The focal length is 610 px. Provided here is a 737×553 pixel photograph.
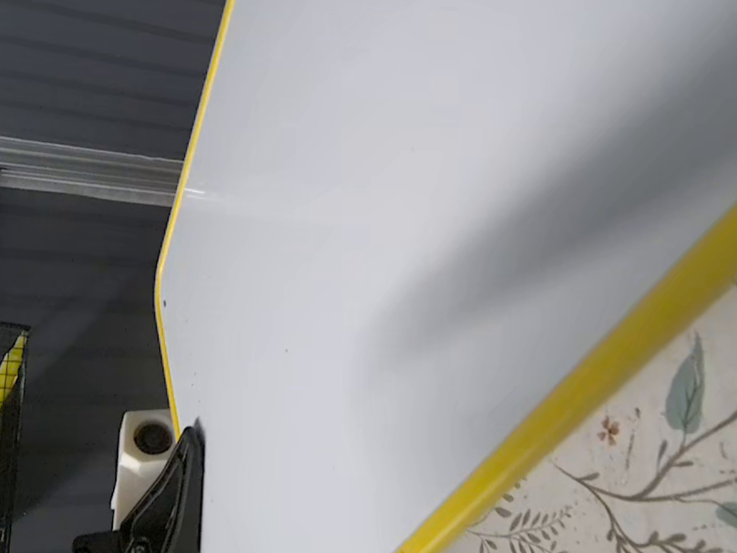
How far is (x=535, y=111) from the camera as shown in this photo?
0.094 m

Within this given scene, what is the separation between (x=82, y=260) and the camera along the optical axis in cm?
78.0

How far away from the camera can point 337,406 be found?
15.0 centimetres

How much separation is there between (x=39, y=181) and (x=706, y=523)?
80.1 cm

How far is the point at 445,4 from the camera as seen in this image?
11.5 centimetres

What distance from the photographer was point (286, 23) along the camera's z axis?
191mm

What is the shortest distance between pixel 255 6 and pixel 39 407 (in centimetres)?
65.1

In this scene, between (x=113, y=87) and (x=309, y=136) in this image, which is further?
(x=113, y=87)

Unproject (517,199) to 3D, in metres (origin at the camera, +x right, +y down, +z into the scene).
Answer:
(0.023, -0.011, 0.097)

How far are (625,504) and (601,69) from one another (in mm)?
202

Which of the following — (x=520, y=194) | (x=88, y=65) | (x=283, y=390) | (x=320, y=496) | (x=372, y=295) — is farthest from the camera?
(x=88, y=65)

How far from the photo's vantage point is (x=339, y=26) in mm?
155

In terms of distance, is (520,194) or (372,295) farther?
(372,295)

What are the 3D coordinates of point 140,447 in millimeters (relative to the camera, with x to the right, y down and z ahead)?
(-127, 89, 331)

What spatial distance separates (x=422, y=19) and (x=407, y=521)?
0.093 metres

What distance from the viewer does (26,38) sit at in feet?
1.984

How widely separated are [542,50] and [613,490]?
20.1 centimetres

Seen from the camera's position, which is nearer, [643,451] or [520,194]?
[520,194]

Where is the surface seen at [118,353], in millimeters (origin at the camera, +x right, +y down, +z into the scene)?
(-320, 92, 764)

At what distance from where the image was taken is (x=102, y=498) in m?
0.708

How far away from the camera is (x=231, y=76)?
245 mm

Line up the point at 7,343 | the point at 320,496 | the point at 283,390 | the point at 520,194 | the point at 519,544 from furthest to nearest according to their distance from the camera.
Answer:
the point at 7,343 → the point at 519,544 → the point at 283,390 → the point at 320,496 → the point at 520,194
